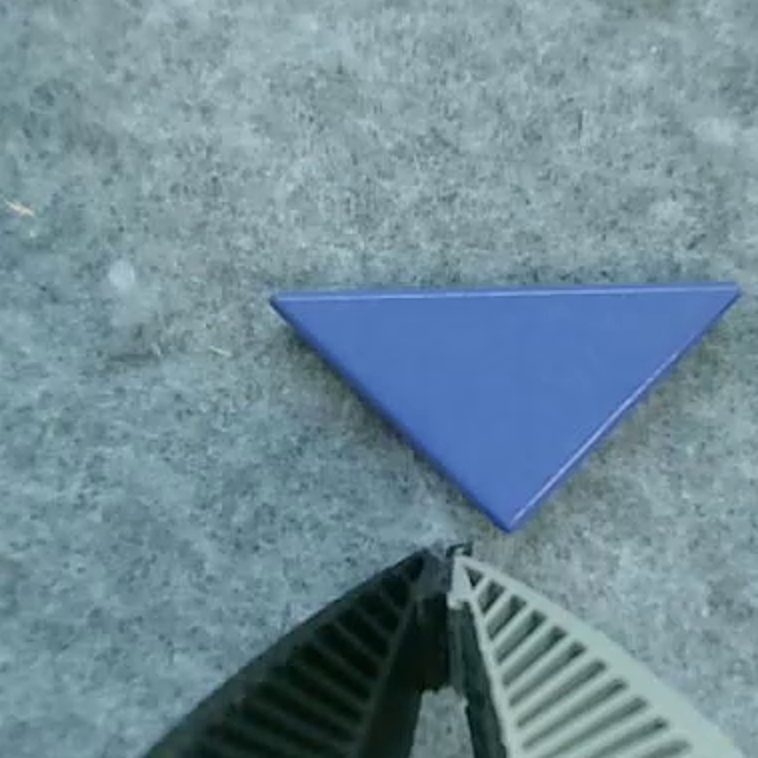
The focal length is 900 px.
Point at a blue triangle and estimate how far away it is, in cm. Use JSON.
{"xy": [509, 383], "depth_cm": 11.7}
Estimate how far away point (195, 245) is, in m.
0.130
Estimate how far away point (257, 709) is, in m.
0.094
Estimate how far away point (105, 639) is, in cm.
12.8
